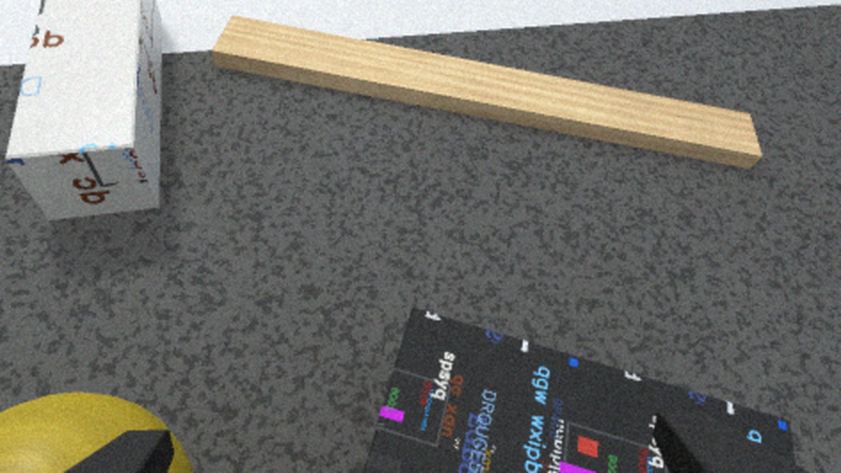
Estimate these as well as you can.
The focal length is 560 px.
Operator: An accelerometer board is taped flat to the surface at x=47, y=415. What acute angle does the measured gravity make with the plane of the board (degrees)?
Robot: about 49 deg
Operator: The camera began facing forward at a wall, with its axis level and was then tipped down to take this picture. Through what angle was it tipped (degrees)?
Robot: about 56 deg
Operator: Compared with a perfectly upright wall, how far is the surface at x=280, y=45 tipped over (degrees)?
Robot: about 90 deg
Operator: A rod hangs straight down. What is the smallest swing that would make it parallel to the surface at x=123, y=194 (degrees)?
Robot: about 0 deg
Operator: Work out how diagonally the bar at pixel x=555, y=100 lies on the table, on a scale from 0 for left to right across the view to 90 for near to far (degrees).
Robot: about 8 deg
